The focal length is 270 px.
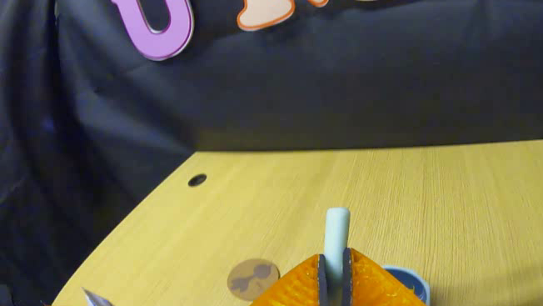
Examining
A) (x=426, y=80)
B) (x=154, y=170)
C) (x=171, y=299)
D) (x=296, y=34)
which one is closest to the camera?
(x=171, y=299)

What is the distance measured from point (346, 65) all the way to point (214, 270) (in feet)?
1.56

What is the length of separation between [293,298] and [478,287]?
278 mm

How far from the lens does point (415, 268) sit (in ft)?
0.91

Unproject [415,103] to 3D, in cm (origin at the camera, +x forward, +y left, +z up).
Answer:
(44.9, -27.3, 10.7)

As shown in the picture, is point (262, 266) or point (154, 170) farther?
point (154, 170)

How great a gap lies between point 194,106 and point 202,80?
0.244 feet

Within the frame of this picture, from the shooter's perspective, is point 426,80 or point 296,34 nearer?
point 426,80

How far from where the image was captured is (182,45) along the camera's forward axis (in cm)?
53.3

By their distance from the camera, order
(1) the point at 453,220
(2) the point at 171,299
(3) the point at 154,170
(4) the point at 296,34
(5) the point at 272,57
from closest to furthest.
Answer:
1. (1) the point at 453,220
2. (2) the point at 171,299
3. (4) the point at 296,34
4. (5) the point at 272,57
5. (3) the point at 154,170

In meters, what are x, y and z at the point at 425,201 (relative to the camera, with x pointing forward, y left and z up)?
(0.370, -0.242, -0.092)

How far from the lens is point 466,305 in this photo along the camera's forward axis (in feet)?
0.64

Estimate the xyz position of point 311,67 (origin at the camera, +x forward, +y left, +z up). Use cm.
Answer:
(49.9, -7.5, 19.0)

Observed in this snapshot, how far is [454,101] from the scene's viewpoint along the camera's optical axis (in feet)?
1.33

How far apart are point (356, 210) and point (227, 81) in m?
0.41

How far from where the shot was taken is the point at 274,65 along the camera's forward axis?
0.53m

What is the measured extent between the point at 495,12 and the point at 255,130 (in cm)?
59.5

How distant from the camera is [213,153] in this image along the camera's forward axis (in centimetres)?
81.7

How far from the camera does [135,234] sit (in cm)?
55.6

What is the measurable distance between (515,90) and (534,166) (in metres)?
0.17

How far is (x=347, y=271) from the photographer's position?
11.3cm

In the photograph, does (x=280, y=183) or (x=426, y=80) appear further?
(x=280, y=183)

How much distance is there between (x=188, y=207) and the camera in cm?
59.3
